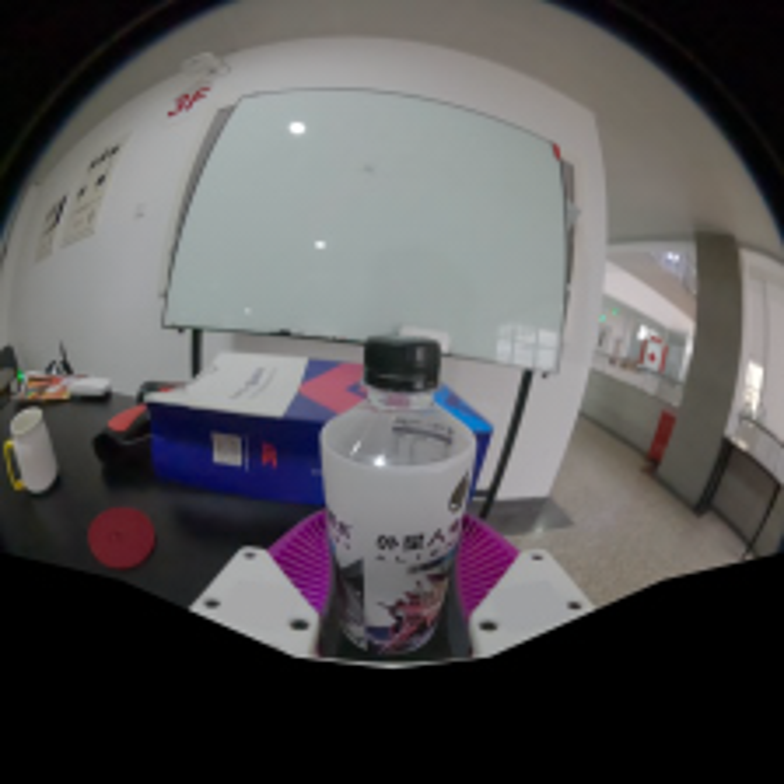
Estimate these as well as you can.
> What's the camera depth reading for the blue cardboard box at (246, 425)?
30.0 centimeters
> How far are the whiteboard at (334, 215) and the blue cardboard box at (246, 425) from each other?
65.3 centimeters
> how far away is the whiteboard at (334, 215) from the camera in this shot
71.3 centimeters
